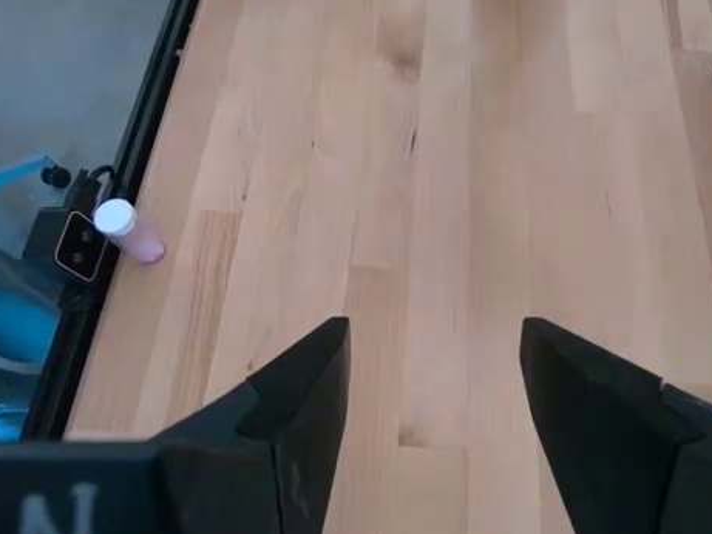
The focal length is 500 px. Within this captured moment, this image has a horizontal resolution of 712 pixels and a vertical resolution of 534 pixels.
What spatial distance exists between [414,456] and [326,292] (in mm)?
135

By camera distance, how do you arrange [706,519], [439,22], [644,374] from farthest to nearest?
[439,22], [644,374], [706,519]

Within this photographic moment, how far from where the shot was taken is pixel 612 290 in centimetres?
37.0

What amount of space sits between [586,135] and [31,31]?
79.98 inches

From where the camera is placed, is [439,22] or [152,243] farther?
[439,22]

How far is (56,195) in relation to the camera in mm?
1480

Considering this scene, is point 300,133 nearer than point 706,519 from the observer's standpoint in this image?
No

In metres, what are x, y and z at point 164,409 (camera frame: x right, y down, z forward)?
(-0.136, 0.101, 0.362)

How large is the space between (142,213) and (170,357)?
12.9cm

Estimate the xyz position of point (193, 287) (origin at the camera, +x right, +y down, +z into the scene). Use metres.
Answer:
(-0.126, 0.016, 0.397)

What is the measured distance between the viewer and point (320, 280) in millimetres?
391

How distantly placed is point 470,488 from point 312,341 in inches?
11.05

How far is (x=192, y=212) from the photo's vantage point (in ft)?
1.387

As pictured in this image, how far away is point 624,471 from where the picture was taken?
6.8cm

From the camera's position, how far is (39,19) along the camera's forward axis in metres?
1.801

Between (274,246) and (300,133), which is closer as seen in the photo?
(274,246)

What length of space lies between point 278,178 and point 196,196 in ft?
0.232

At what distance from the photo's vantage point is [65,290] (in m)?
0.386

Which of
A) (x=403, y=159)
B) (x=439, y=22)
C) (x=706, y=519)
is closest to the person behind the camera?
(x=706, y=519)

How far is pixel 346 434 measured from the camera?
0.346 meters

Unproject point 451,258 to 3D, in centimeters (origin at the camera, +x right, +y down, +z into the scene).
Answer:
(7.6, -0.7, 39.0)

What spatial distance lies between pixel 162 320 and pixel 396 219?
0.198m

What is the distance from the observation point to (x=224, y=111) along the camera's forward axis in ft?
1.515
